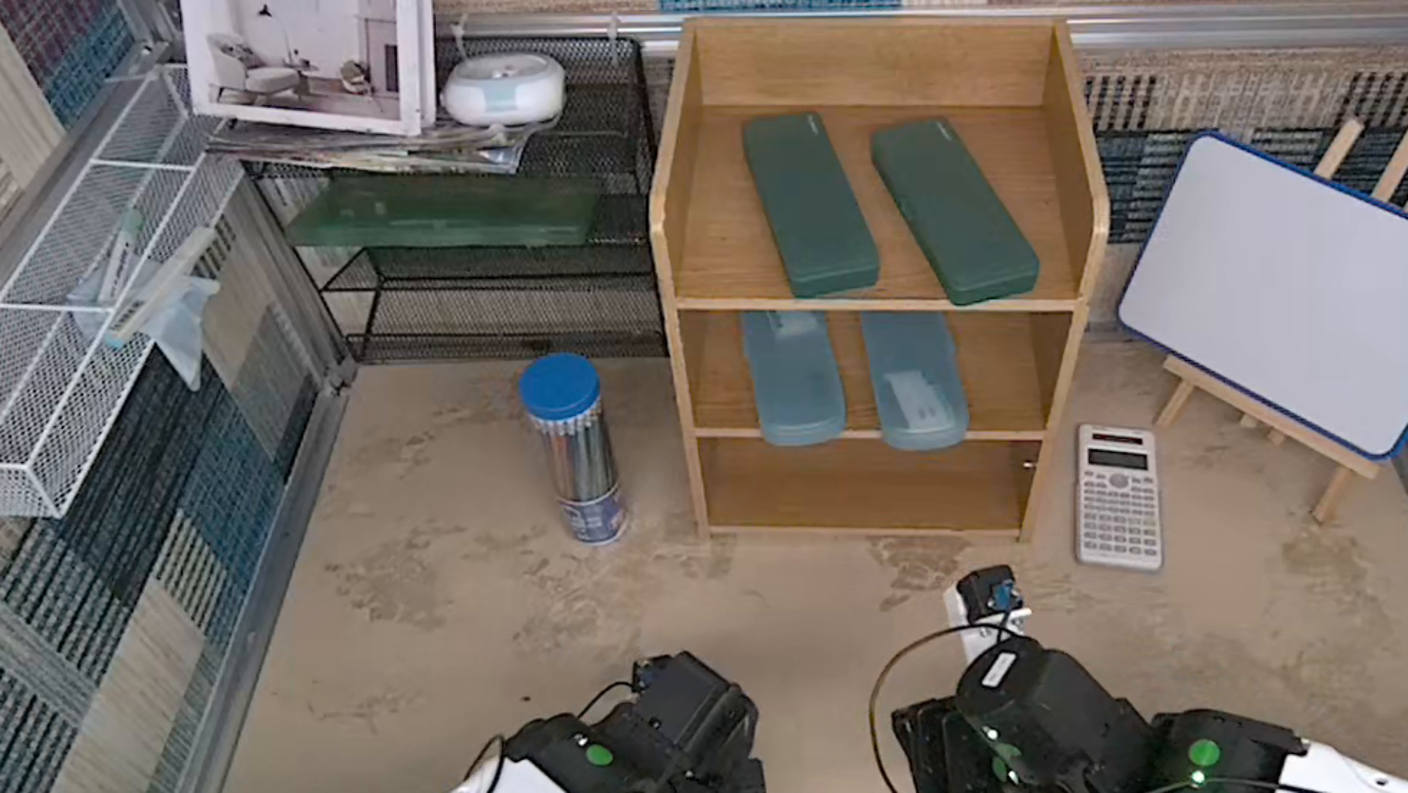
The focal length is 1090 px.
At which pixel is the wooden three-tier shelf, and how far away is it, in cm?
(882, 238), 85.5 cm
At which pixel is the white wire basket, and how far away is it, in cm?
(10, 420), 71.8 cm
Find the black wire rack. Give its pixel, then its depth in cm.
(383, 301), 118.6 cm
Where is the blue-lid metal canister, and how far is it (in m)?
(560, 395), 0.920 m
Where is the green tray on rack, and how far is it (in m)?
(348, 206), 1.012 m
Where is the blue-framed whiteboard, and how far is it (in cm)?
(1356, 313), 94.4 cm
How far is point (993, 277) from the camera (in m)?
0.806
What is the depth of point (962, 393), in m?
0.930
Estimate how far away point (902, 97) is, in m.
0.959
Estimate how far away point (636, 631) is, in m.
1.012
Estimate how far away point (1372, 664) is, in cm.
98.0
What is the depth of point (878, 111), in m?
0.951
